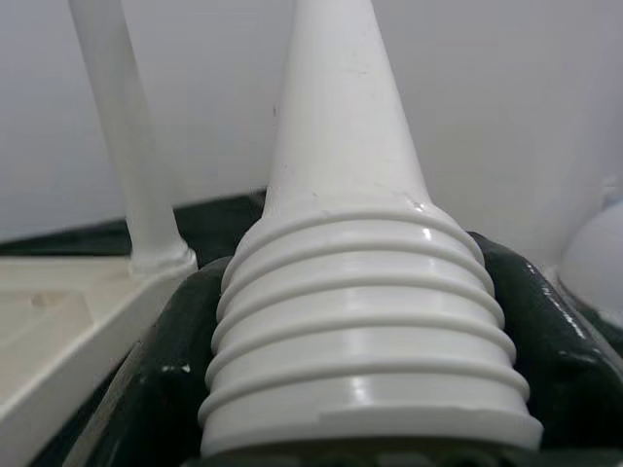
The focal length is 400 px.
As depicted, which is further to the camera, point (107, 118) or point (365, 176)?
point (107, 118)

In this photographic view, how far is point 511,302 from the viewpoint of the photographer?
0.213 ft

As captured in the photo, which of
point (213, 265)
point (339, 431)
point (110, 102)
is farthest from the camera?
point (110, 102)

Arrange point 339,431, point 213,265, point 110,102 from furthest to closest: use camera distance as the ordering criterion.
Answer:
point 110,102, point 213,265, point 339,431

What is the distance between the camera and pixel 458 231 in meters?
0.064

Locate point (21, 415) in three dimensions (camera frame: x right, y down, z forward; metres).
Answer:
(-0.151, 0.097, 0.201)

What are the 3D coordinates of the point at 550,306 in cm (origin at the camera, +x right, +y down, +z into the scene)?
(3.8, 1.3, 6.2)

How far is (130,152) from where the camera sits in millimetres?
281

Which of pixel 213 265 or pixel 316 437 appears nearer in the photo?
pixel 316 437

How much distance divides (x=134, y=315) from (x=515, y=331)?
276 millimetres

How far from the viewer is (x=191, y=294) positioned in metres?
0.070

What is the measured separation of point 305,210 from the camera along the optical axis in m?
0.061

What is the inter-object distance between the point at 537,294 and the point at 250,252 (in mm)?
48

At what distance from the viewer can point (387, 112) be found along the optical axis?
78mm

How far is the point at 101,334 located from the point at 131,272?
0.072 metres

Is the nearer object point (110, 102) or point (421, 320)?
point (421, 320)

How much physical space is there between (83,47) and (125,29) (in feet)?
0.109

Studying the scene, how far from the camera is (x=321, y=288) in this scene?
2.17 inches

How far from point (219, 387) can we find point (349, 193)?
0.036 meters

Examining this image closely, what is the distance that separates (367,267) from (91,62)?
274mm

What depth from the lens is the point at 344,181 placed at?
66 mm

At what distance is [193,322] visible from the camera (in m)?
0.065

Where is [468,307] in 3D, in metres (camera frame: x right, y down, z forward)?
(0.023, 0.012, 0.057)
